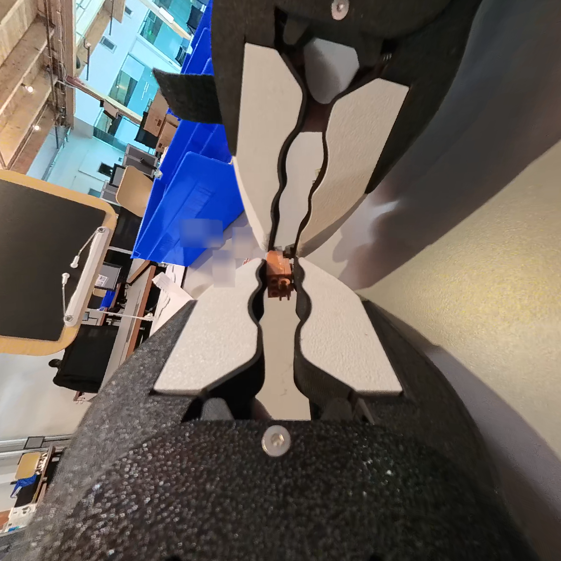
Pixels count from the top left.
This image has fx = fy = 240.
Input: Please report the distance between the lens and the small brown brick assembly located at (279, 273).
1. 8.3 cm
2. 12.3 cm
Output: 2
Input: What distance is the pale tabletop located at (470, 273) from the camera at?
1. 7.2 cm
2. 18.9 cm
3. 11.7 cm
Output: 3
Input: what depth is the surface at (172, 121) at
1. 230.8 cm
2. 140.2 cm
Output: 1
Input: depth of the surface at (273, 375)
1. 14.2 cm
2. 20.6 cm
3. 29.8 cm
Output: 2
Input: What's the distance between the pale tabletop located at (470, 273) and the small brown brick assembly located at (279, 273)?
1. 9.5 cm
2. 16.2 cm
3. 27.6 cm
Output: 1
